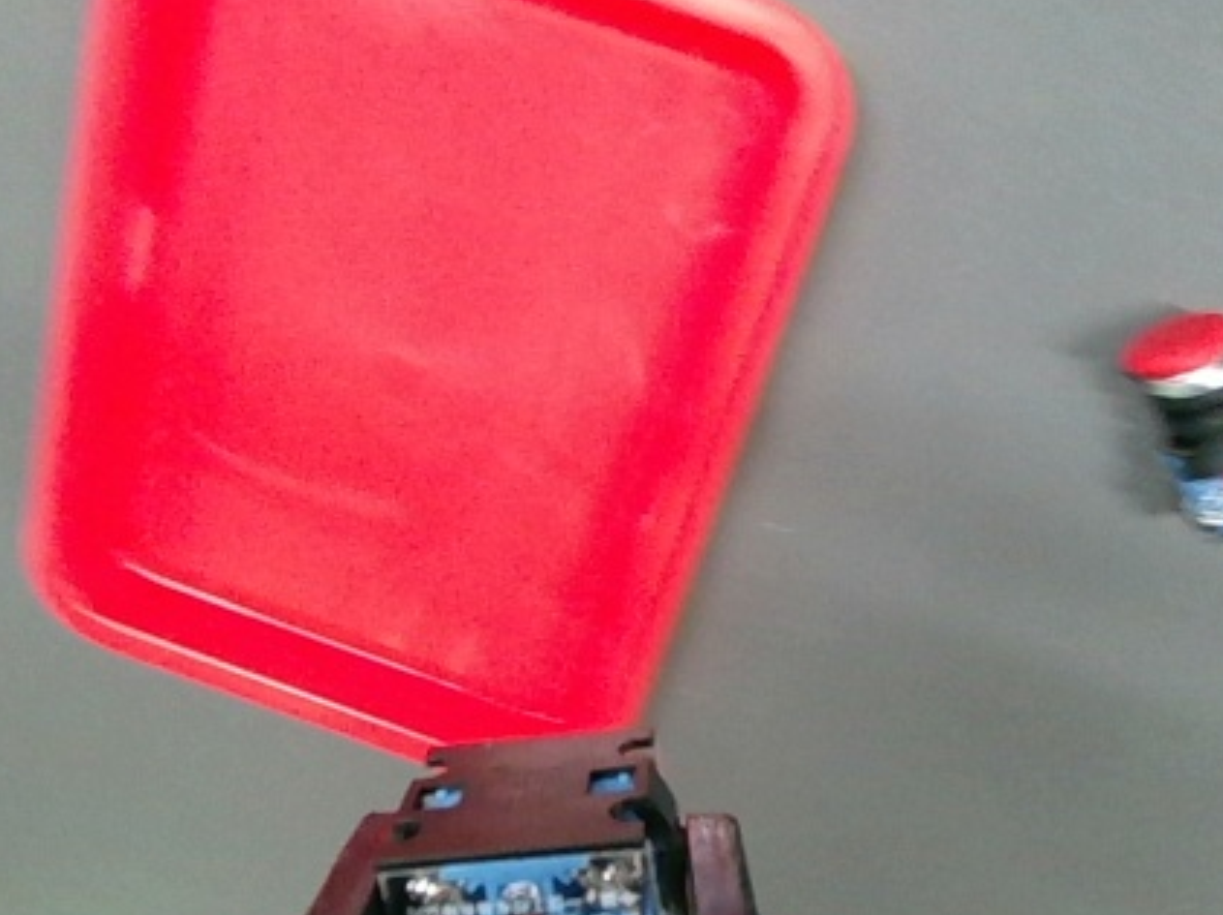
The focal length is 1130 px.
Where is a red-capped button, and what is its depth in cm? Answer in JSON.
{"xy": [1177, 344], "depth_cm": 39.9}
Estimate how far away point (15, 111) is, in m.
0.442
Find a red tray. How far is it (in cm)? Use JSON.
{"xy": [454, 184], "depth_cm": 42.9}
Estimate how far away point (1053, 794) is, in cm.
48.3
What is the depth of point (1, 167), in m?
0.451
